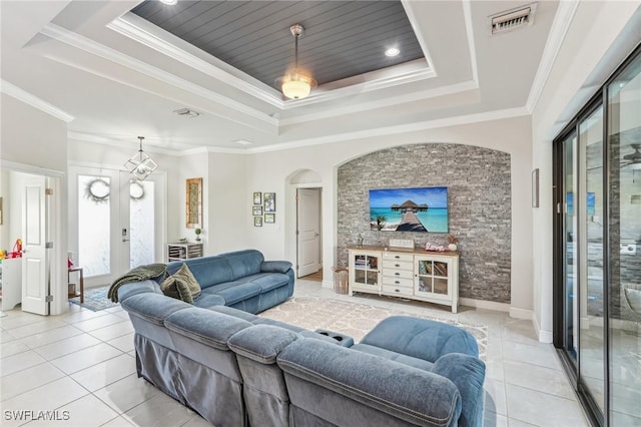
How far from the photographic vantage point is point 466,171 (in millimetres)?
4680

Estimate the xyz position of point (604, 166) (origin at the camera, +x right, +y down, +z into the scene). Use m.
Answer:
(1.78, -0.29, 1.91)

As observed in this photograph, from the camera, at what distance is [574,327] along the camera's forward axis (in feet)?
9.43

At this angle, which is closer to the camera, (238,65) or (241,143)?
(238,65)

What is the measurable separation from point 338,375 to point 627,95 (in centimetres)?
214

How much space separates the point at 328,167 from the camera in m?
5.84

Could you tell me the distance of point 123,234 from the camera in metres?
6.31

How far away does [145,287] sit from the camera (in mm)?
2854

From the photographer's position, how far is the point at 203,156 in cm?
672

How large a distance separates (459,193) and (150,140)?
5759mm

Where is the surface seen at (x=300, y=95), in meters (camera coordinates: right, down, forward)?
(-0.20, -1.21, 3.15)

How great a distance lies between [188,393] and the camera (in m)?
2.22

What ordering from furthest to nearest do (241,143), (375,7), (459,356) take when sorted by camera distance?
(241,143), (375,7), (459,356)

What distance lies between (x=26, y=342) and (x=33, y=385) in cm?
117

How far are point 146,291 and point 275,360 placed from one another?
1787 millimetres

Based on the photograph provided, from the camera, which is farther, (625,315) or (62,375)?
(62,375)

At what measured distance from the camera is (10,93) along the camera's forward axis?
11.4ft

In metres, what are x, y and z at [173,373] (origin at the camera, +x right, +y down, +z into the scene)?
(-1.11, 1.21, 2.32)

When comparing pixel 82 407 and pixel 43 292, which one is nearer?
pixel 82 407

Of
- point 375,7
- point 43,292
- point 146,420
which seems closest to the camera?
point 146,420

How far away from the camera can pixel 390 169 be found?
5340 mm

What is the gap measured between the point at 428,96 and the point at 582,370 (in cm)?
337

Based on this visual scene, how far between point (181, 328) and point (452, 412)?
1.63 metres
